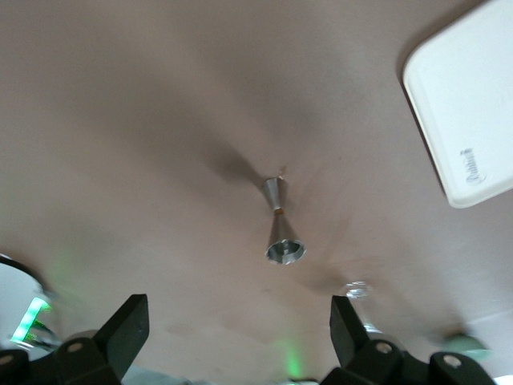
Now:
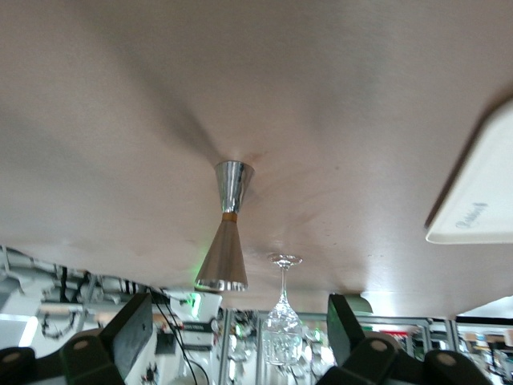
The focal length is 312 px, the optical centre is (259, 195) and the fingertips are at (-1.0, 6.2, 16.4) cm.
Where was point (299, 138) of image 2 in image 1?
[303, 142]
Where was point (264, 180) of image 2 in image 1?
[297, 189]
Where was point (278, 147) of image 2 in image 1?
[294, 155]
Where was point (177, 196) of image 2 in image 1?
[243, 233]
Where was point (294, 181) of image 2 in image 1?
[317, 183]
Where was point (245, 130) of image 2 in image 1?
[268, 149]
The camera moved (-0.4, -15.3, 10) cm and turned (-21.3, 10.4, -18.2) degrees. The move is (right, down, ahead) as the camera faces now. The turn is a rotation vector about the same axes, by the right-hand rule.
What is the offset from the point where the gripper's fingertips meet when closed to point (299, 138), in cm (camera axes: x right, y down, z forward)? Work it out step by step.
Match in image 1: (303, 142)
Lens distortion: small
With the camera's turn undone = (303, 142) rotated by (21.3, -10.4, 18.2) degrees = (285, 22)
Disparity in y = 22 − 138 = -116 px
Pixels from centre = 22 − 195 = -173 px
Depth = (focal length × move down − pixels from centre × move ahead) ÷ disparity = (312 × (-15.3) − (-173) × 10) ÷ (-116) = (-4773.6 − (-1730)) ÷ (-116) = -3043.6 ÷ (-116) = 26.2 cm
Right of the camera = (x − centre x) × depth ÷ focal length = (299 − 259) × 26.2 ÷ 312 = 3.4 cm
Down from the camera = (y − centre y) × depth ÷ focal length = (138 − 195) × 26.2 ÷ 312 = -4.8 cm
Offset = (right, down, depth) − fingertips = (3.4, -4.8, 26.2) − (-1.0, 6.2, 16.4) = (4.4, -11.0, 9.8) cm
If I closed now, would that point be between the fingertips? no
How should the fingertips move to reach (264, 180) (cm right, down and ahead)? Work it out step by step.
Match in image 1: (297, 189)
Lens distortion: small
With the camera's turn undone = (297, 189) rotated by (21.3, -10.4, 18.2) degrees = (261, 73)
Disparity in y = 73 − 180 = -107 px
Pixels from centre = 73 − 195 = -122 px
Depth = (focal length × move down − pixels from centre × move ahead) ÷ disparity = (312 × (-15.3) − (-122) × 10) ÷ (-107) = (-4773.6 − (-1220)) ÷ (-107) = -3553.6 ÷ (-107) = 33.2 cm
Right of the camera = (x − centre x) × depth ÷ focal length = (264 − 259) × 33.2 ÷ 312 = 0.5 cm
Down from the camera = (y − centre y) × depth ÷ focal length = (180 − 195) × 33.2 ÷ 312 = -1.6 cm
Offset = (right, down, depth) − fingertips = (0.5, -1.6, 33.2) − (-1.0, 6.2, 16.4) = (1.5, -7.8, 16.8) cm
If I closed now, would that point be between the fingertips? no
